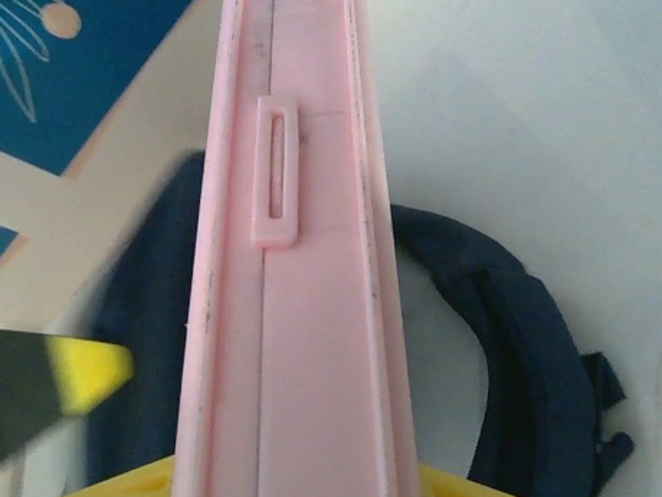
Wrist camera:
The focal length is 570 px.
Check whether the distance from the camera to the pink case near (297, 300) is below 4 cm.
No
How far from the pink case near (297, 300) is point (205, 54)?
It comes to 58.4 cm.
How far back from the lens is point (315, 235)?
That's 7.6 cm.
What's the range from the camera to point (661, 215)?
About 30.8 cm from the camera.
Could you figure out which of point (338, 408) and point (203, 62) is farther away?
Point (203, 62).
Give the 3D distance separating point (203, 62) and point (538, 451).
I'd say 51.2 cm.
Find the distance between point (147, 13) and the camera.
It's 55.5 cm away.
